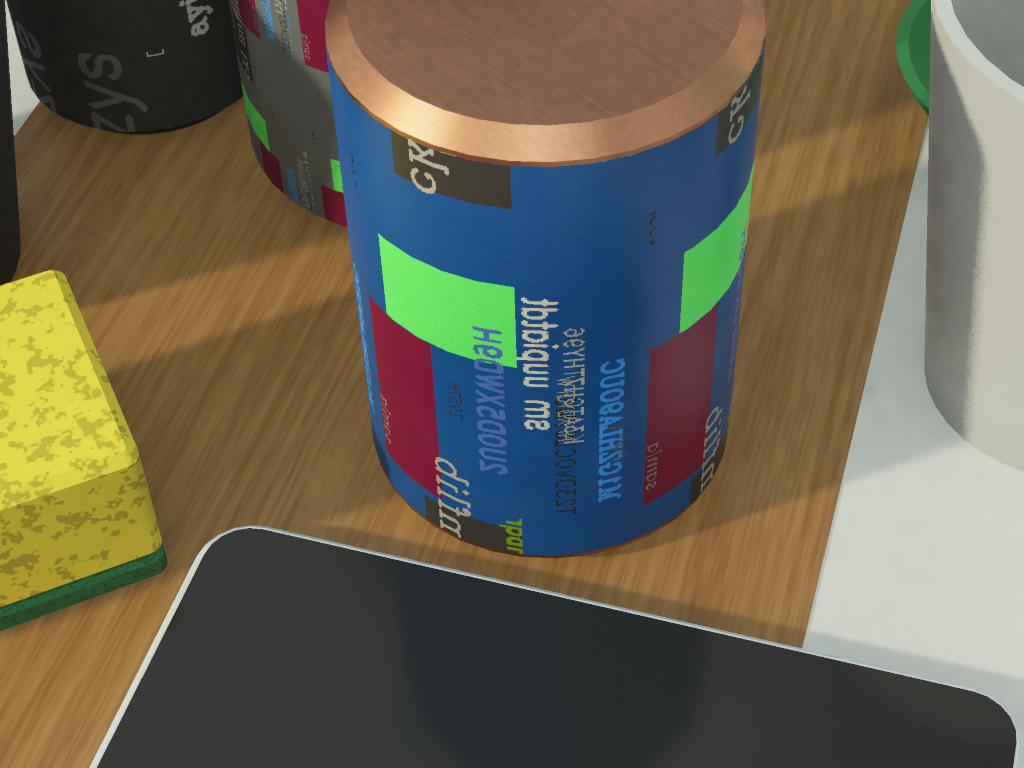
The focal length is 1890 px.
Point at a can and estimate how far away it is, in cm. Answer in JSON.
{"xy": [547, 254], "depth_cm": 30.8}
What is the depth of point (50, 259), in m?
0.435
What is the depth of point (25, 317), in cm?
37.1
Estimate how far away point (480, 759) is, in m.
0.334
